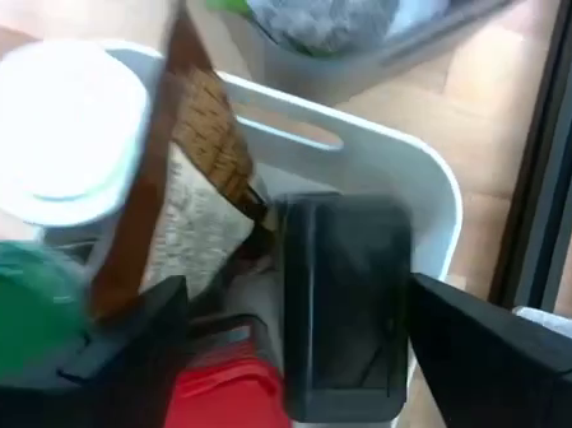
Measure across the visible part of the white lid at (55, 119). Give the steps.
True size ≈ 4.4 cm
Endpoints: (29, 221), (77, 40)
Size in pixels = √((77 - 29)² + (221 - 40)²) = 187 px
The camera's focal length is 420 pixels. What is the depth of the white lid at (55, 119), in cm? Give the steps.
Distance = focal length · true size / size in pixels = 420 · 4.4 / 187 = 9.9 cm
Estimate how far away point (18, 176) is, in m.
0.095
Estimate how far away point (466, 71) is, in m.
0.212
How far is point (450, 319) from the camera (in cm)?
8.7
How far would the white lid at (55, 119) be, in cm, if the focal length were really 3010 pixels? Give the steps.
Distance = focal length · true size / size in pixels = 3010 · 4.4 / 187 = 70.8 cm
